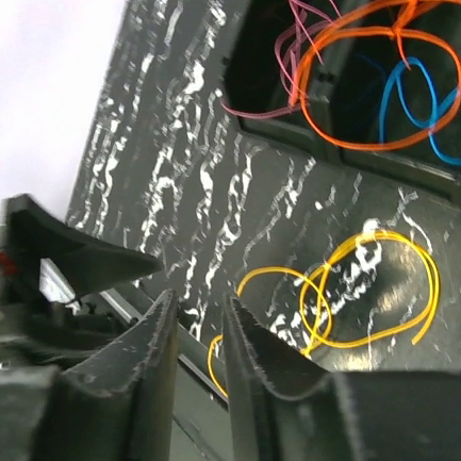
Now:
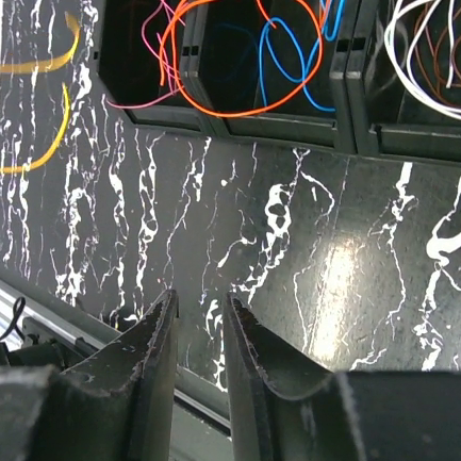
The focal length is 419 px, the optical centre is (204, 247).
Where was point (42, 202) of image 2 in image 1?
[126, 183]
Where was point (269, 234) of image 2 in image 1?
[355, 266]
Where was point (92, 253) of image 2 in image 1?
[166, 242]
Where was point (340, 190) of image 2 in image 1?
[440, 240]
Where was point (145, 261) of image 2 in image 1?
[219, 262]
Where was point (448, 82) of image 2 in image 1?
out of view
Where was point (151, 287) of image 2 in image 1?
[219, 288]
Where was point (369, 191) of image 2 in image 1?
out of view
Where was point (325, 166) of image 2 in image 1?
[430, 214]
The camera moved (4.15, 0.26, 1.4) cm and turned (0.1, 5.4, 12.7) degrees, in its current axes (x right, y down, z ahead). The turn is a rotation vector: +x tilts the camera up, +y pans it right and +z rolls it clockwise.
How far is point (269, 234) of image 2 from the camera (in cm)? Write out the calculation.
In image 1: (355, 266)
Lens distortion: small
Without the rotation = (355, 266) rotated by (-0.1, -5.4, -12.7) degrees = (313, 238)
Shift in x = 313 - 269 = 44 px
Pixels from centre = 313 - 204 = 109 px
Depth = (focal length * move right - pixels from centre * move ahead) / shift = (419 * 4.15 - 109 * 1.4) / 44 = (1738.85 - 152.6) / 44 = 1586.25 / 44 = 36.1 cm
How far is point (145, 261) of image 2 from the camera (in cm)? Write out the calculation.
In image 1: (219, 262)
Lens distortion: small
Without the rotation = (219, 262) rotated by (-0.1, -5.4, -12.7) degrees = (183, 263)
Shift in x = 183 - 145 = 38 px
Pixels from centre = 183 - 204 = -21 px
Depth = (focal length * move right - pixels from centre * move ahead) / shift = (419 * 4.15 - (-21) * 1.4) / 38 = (1738.85 - (-29.4)) / 38 = 1768.25 / 38 = 46.5 cm
